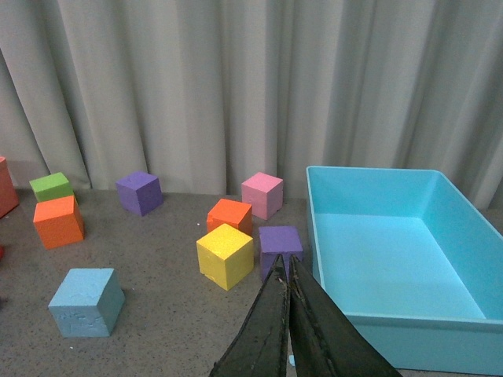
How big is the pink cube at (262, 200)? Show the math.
Actual span ≈ 9.1 cm
Endpoints: (262, 173), (262, 217)
Apparent span = 217 - 173 = 44 px
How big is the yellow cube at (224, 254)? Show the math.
Actual span ≈ 9.2 cm
Endpoints: (203, 273), (248, 235)
Apparent span = √((248 - 203)² + (273 - 235)²) = 59 px
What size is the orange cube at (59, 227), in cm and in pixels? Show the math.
Actual span ≈ 8.4 cm
Endpoints: (52, 199), (64, 244)
Apparent span = √((64 - 52)² + (244 - 199)²) = 47 px
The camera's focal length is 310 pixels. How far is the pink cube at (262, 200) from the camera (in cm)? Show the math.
Depth = focal length · actual span / apparent span = 310 · 9.1 / 44 = 64.1 cm
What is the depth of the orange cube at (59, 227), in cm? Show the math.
Depth = focal length · actual span / apparent span = 310 · 8.4 / 47 = 55.4 cm
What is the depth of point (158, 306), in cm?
43.2
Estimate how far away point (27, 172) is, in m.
0.701
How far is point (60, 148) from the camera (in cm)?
65.7
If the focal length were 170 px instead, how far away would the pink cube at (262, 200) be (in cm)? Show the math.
Depth = focal length · actual span / apparent span = 170 · 9.1 / 44 = 35.2 cm
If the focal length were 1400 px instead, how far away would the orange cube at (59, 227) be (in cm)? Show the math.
Depth = focal length · actual span / apparent span = 1400 · 8.4 / 47 = 250.2 cm
